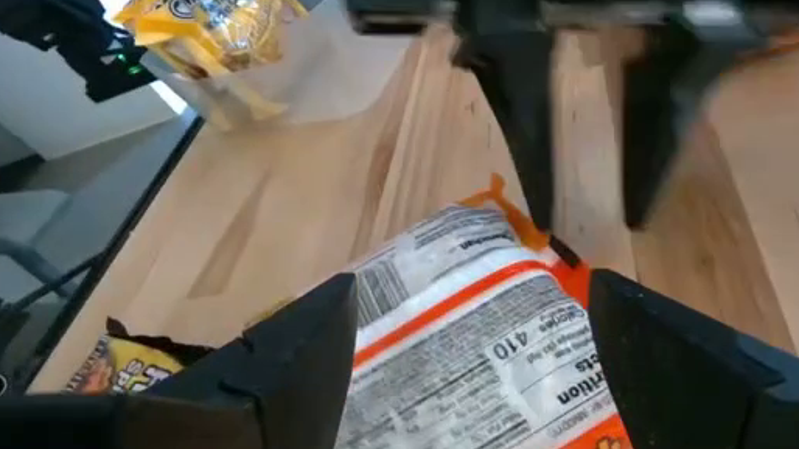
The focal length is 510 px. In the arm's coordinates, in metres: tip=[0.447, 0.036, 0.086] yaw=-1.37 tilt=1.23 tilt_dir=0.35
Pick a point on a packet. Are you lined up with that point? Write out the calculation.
Packet: pixel (470, 375)
Going straight down, the gripper lands at: (551, 419)
Error right in the image ≈ -0.022 m
Error up in the image ≈ 0.016 m
Image right, in the arm's axes = (cos(yaw), sin(yaw)) = (cos(-1.37), sin(-1.37)) = (0.199, -0.980)
Image up, in the arm's axes = (-sin(yaw), cos(yaw)) = (0.980, 0.199)
Move = error right × image right + error up × image up = -0.022 × (0.199, -0.980) + 0.016 × (0.980, 0.199) = (0.011, 0.025) m
New position = tip + move = (0.447, 0.036) + (0.011, 0.025) = (0.458, 0.061) m
Length of the move = √(0.011² + 0.025²) = 0.027 m
Lined up (within 0.02 m)? 0.027 ≥ 0.02, so no
